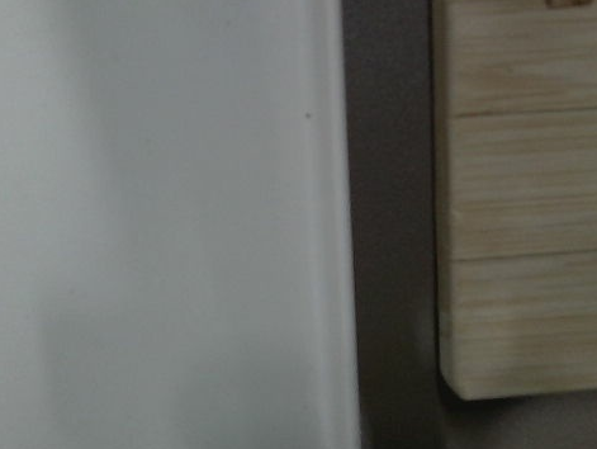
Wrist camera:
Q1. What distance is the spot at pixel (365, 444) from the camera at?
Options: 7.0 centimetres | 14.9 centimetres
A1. 14.9 centimetres

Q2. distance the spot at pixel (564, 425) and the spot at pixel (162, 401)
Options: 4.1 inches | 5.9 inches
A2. 4.1 inches

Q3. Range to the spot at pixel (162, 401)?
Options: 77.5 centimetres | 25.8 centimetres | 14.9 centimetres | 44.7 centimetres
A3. 14.9 centimetres

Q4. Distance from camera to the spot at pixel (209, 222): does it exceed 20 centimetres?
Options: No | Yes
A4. No

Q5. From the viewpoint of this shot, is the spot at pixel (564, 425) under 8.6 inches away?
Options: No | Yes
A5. Yes

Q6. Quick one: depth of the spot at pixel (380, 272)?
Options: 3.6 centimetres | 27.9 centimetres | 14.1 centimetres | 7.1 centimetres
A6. 14.1 centimetres

